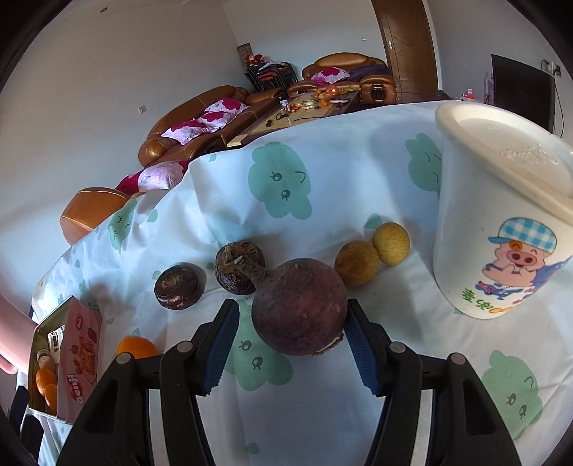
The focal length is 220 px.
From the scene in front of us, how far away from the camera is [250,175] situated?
0.161 metres

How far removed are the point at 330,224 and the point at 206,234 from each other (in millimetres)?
98

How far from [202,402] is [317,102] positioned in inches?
76.95

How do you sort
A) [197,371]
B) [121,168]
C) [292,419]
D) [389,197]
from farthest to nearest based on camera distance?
[121,168] > [389,197] > [292,419] > [197,371]

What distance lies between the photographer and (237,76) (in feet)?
9.853

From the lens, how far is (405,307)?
4.47 inches

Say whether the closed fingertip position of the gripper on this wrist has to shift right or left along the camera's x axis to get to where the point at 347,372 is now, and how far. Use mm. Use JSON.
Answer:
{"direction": "right", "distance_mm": 30}

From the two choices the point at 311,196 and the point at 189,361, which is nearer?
the point at 189,361

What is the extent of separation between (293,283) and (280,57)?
4.418m

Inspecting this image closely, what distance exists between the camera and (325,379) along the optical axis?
0.101 m

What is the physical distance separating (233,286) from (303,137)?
0.398 feet

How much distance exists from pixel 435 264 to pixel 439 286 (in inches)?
0.56

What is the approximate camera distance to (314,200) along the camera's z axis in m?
0.161

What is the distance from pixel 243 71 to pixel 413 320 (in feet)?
14.906

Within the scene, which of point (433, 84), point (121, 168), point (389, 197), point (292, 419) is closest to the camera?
point (292, 419)

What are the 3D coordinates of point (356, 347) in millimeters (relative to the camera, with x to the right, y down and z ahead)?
(29, 43, 86)

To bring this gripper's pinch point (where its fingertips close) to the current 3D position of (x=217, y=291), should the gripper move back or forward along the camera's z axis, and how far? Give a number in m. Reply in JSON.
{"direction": "forward", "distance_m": 0.034}

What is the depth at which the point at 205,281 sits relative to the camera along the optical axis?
0.557ft

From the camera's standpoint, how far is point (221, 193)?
0.166 meters

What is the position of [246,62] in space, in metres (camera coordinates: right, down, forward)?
(-0.757, -3.283, 2.846)

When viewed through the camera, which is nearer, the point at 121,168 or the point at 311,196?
the point at 311,196

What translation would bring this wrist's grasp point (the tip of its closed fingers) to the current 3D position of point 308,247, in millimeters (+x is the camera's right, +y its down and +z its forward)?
(13, -36, 33)

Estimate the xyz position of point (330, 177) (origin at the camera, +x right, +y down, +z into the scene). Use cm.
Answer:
(3.0, -5.1, 15.4)

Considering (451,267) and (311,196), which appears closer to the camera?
(451,267)

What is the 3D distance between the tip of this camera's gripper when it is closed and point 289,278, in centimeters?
3.7

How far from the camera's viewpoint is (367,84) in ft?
7.138

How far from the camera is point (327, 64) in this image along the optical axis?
8.372 feet
